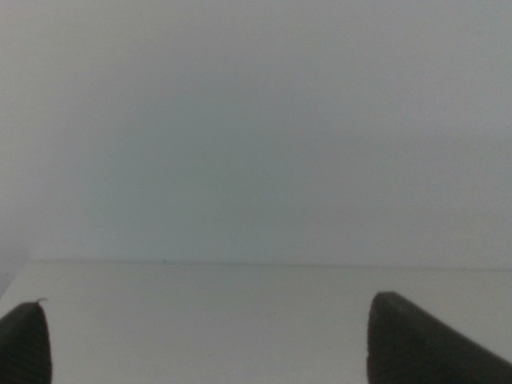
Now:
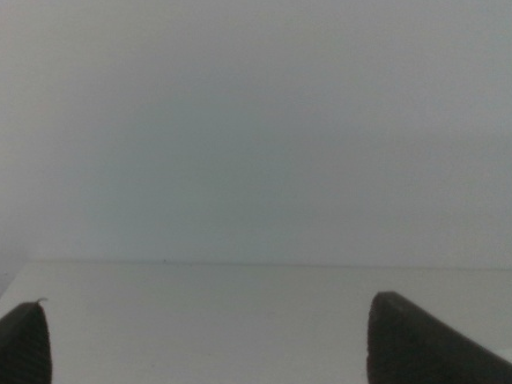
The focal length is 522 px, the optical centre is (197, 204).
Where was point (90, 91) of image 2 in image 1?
[91, 91]
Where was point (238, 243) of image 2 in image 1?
[239, 243]
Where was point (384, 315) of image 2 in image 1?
on the gripper
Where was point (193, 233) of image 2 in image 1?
[194, 232]
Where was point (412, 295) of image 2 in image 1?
[413, 295]
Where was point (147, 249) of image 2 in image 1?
[147, 249]
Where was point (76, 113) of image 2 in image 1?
[77, 113]
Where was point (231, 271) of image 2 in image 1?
[232, 271]
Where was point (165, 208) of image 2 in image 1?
[166, 208]
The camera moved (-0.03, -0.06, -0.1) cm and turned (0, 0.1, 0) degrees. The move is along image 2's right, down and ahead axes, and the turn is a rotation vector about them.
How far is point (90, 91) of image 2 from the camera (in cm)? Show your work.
Same point in image 1: (91, 91)
Lens distortion: small
Corrected for the turn = (91, 91) rotated by (0, -0.1, 0) degrees = (90, 91)
Disparity in x = 90 - 90 = 0 px, too small to triangulate
Depth ≈ 59.3 cm
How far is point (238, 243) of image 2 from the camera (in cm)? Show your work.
Same point in image 1: (239, 243)
Lens distortion: small
Corrected for the turn = (239, 243) rotated by (0, -0.1, 0) degrees = (238, 243)
Disparity in x = 238 - 238 = 0 px, too small to triangulate
Depth ≈ 65.3 cm
